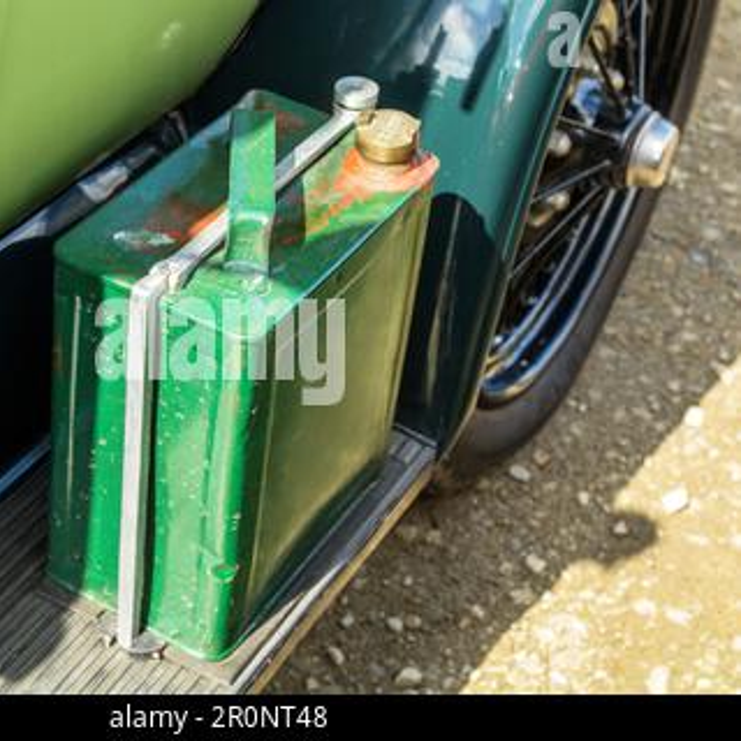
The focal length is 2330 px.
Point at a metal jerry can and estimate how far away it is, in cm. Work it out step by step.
Location: (232, 362)
Edge pixels: (126, 644), (348, 79)
Span in pixels = sqrt((348 - 126)**2 + (644 - 79)**2) = 607 px
Physical span ~ 40.9 cm
Distance = focal length * physical span / span in pixels = 2330 * 40.9 / 607 = 157.0 cm
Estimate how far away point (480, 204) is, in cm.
174.8
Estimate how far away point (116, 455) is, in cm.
157.1
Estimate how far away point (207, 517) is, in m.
1.564
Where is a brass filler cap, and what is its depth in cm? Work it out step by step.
Location: (387, 137)
Edge pixels: (357, 135), (417, 140)
Span in pixels = sqrt((417 - 357)**2 + (140 - 135)**2) = 60 px
Physical span ~ 4.2 cm
Distance = focal length * physical span / span in pixels = 2330 * 4.2 / 60 = 163.1 cm
